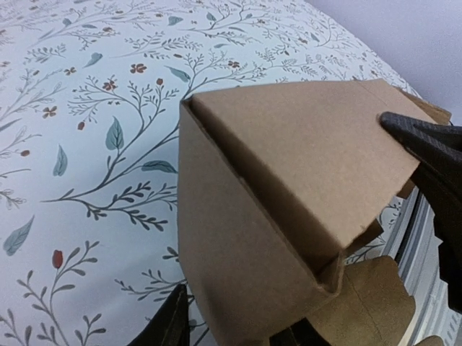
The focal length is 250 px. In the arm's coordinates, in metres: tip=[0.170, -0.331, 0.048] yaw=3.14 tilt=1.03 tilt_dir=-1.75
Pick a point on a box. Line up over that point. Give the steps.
Box: pixel (289, 166)
Where the gripper would land: (229, 296)
Offset right in the image ≈ -0.005 m (as if seen from straight overhead; perspective puts the point's pixel right of the landing spot)
Offset up in the image ≈ 0.025 m
Image right, in the arm's axes = (cos(yaw), sin(yaw)) = (cos(3.14), sin(3.14)) = (-1.000, 0.002)
Image up, in the arm's axes = (-sin(yaw), cos(yaw)) = (-0.002, -1.000)
Move = offset right × image right + offset up × image up = -0.005 × (-1.000, 0.002) + 0.025 × (-0.002, -1.000) = (0.005, -0.025) m
New position = tip + move = (0.170, -0.331) + (0.005, -0.025) = (0.175, -0.356) m
Distance to move = √(0.005² + (-0.025)²) = 0.025 m
Lined up before the move (within 0.02 m)? 0.025 ≥ 0.02, so no
